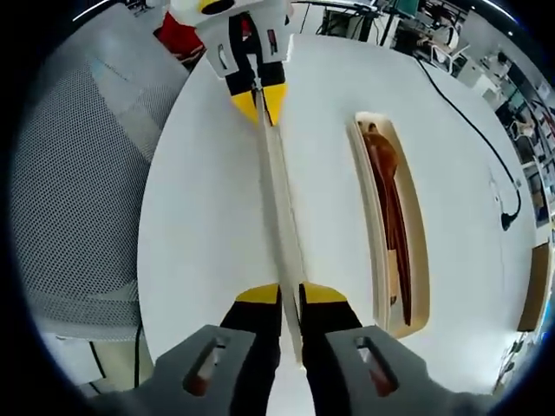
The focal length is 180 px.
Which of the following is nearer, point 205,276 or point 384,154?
point 205,276

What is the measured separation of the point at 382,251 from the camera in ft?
0.467

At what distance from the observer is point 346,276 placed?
5.80 inches

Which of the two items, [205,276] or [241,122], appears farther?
[241,122]

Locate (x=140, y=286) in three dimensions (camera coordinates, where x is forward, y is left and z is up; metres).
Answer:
(0.136, 0.158, -0.090)

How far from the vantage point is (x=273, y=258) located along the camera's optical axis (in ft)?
0.503

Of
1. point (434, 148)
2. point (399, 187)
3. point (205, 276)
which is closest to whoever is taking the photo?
point (205, 276)

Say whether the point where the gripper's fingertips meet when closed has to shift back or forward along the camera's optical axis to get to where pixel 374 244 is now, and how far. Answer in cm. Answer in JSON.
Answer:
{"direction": "forward", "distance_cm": 2.7}

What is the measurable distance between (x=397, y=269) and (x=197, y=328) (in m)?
0.196

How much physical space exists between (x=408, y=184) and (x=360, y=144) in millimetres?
66

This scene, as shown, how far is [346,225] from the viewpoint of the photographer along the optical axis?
6.40 inches

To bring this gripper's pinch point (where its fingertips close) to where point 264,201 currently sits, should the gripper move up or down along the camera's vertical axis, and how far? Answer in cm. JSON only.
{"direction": "up", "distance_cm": 5.7}

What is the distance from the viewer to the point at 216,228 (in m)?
0.161

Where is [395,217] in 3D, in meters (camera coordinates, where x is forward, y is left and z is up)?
(0.156, -0.105, -0.013)

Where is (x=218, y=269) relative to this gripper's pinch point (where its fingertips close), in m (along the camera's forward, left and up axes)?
(0.021, 0.072, -0.003)

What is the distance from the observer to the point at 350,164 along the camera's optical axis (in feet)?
0.605

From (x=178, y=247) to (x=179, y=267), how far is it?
0.065 ft

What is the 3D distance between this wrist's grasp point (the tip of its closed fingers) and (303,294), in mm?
36

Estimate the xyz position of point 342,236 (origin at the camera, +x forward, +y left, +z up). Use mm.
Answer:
(159, -51, -30)

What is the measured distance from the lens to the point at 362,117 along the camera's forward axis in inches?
7.42

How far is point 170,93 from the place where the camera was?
23.5 centimetres

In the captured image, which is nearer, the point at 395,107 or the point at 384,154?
the point at 384,154

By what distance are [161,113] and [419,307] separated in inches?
16.82

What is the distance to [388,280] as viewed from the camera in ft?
0.438

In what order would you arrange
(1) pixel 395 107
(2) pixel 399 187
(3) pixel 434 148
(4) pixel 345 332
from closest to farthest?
(4) pixel 345 332 → (2) pixel 399 187 → (3) pixel 434 148 → (1) pixel 395 107

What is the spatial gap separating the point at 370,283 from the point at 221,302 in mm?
135

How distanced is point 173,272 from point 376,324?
20.2 cm
